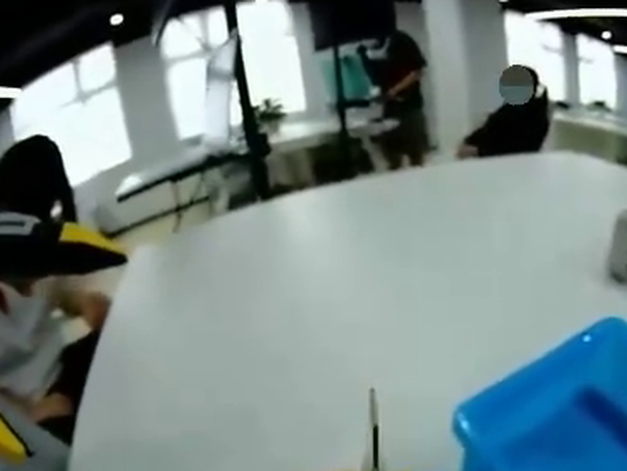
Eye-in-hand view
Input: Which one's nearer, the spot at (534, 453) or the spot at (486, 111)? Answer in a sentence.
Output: From the camera's viewpoint, the closer of the spot at (534, 453) and the spot at (486, 111) is the spot at (534, 453).
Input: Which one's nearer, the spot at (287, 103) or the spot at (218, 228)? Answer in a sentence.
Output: From the camera's viewpoint, the closer of the spot at (287, 103) and the spot at (218, 228) is the spot at (218, 228).
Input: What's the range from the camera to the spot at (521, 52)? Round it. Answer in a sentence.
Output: From where the picture was taken, the spot at (521, 52) is about 3.9 meters away.
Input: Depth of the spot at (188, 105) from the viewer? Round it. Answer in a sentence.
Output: Relative to the camera, the spot at (188, 105) sits at a depth of 3.7 meters.
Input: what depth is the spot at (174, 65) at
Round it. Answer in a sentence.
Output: The spot at (174, 65) is at a depth of 3.5 meters.
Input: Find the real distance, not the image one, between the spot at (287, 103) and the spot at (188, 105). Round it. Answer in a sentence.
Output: The real-world distance between the spot at (287, 103) and the spot at (188, 105) is approximately 1.2 meters.
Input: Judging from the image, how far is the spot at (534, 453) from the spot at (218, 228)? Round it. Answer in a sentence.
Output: The real-world distance between the spot at (534, 453) and the spot at (218, 228) is approximately 0.6 meters.
